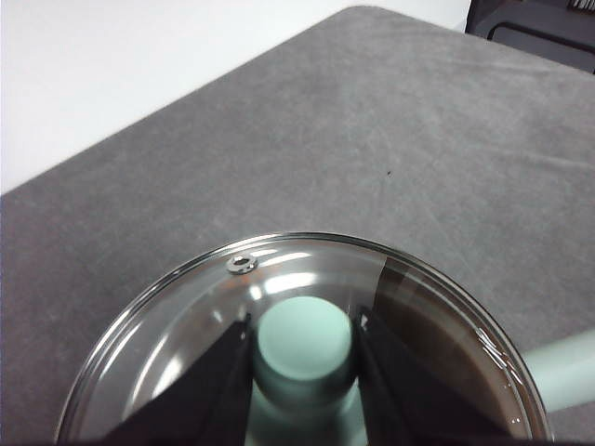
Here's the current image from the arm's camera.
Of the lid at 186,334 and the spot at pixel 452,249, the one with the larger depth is the spot at pixel 452,249.
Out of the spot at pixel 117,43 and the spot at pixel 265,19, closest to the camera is the spot at pixel 117,43.
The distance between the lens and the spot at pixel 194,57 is 539 mm.
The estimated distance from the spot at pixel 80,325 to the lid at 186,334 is 215 mm.
